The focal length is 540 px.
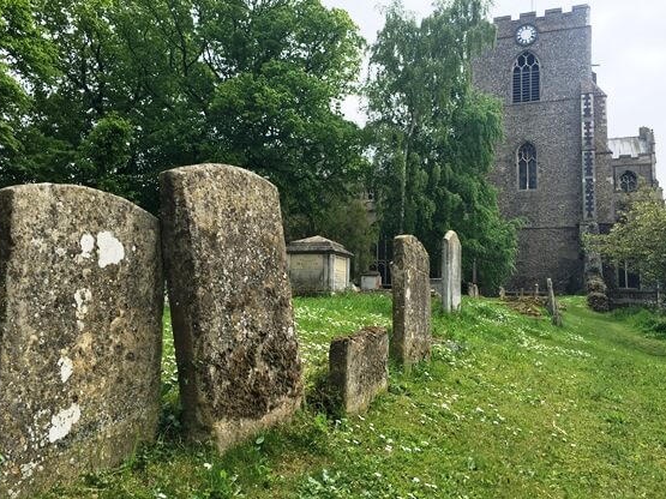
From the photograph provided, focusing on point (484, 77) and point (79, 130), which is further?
point (484, 77)

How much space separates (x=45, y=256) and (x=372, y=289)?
18004 millimetres

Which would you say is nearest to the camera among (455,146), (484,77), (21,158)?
(21,158)

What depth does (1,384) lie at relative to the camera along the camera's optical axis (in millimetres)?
2767

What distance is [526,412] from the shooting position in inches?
252

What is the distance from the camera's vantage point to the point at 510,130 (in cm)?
3867

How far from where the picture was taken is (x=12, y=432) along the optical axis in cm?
281

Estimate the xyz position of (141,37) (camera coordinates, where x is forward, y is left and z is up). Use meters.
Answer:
(23.05, 8.09, 8.93)

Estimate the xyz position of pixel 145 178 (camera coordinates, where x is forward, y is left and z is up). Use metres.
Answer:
(21.52, 7.37, 2.81)

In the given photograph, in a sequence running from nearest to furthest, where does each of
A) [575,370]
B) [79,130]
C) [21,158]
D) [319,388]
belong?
[319,388] → [575,370] → [21,158] → [79,130]

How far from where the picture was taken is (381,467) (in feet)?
13.2

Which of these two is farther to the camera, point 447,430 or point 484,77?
point 484,77

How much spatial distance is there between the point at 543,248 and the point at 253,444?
35964 mm

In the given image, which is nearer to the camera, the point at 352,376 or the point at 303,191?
the point at 352,376

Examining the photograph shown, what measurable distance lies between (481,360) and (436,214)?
17.6 metres

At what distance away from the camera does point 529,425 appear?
5926 mm

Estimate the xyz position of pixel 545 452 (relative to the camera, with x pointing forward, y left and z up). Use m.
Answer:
(5.20, -2.05, -1.96)

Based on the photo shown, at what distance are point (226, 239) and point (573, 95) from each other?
38.7 metres

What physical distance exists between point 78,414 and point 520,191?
3814 centimetres

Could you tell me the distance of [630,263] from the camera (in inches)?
931

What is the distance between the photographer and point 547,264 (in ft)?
119

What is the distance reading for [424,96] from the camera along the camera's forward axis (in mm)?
24793

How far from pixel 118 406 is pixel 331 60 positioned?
23933mm
